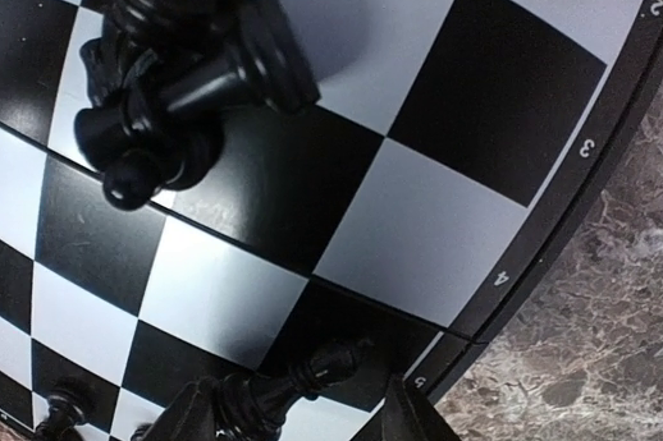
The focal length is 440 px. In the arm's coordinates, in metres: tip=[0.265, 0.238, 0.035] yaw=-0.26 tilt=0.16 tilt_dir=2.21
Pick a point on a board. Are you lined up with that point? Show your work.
Board: pixel (399, 212)
Going straight down, the gripper lands at: (299, 403)
Error right in the image ≈ 0.018 m
Error up in the image ≈ 0.047 m
Image right, in the arm's axes = (cos(yaw), sin(yaw)) = (cos(-0.26), sin(-0.26)) = (0.966, -0.257)
Image up, in the arm's axes = (-sin(yaw), cos(yaw)) = (0.257, 0.966)
Move = error right * image right + error up * image up = 0.018 * (0.966, -0.257) + 0.047 * (0.257, 0.966) = (0.029, 0.041) m
Goal = tip + move = (0.265, 0.238) + (0.029, 0.041) = (0.294, 0.279) m
Length of the move = sqrt(0.029^2 + 0.041^2) = 0.050 m
Lined up (within 0.02 m)? 0.050 >= 0.02, so no
